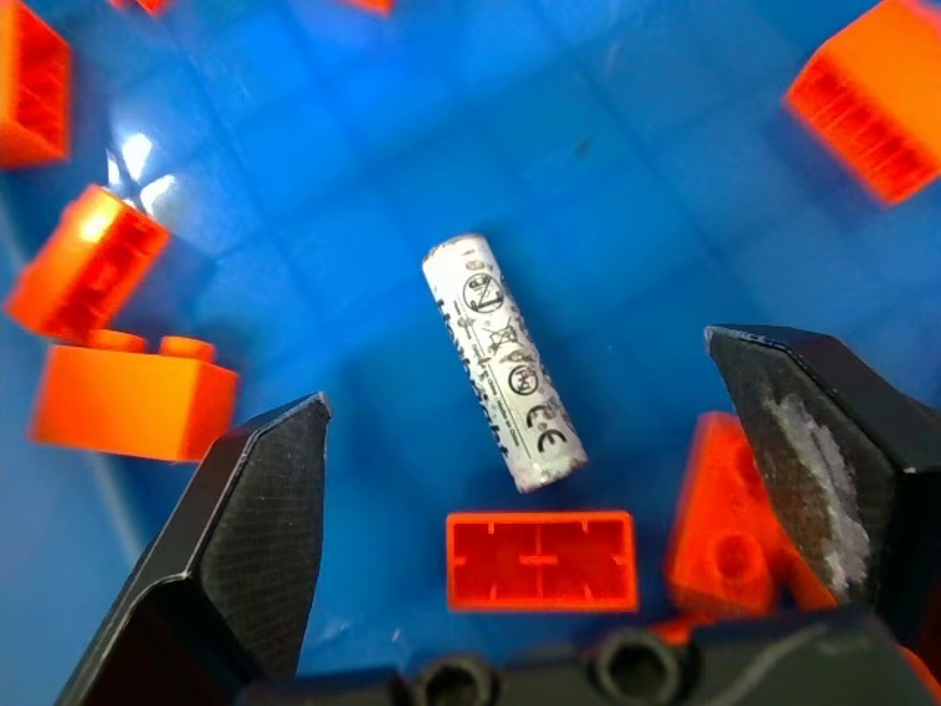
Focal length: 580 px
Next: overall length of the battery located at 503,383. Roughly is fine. 5 centimetres
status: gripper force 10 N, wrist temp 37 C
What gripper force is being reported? 10 N
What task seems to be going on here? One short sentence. The gripper seems to be about to pick up the white battery from among the orange bricks.
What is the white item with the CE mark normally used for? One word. Power
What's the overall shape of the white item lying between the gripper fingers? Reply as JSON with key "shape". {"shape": "cylinder"}
